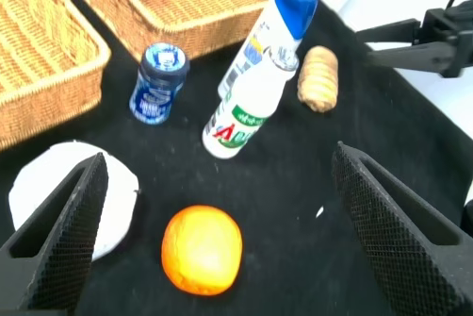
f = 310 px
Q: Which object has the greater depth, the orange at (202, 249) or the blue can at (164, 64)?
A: The blue can.
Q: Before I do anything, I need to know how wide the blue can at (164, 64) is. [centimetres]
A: 4.3 cm.
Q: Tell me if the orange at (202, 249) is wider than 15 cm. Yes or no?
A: No.
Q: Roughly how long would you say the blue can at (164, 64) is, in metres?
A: 0.091 m.
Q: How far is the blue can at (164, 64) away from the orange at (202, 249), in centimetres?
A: 18.4 cm.
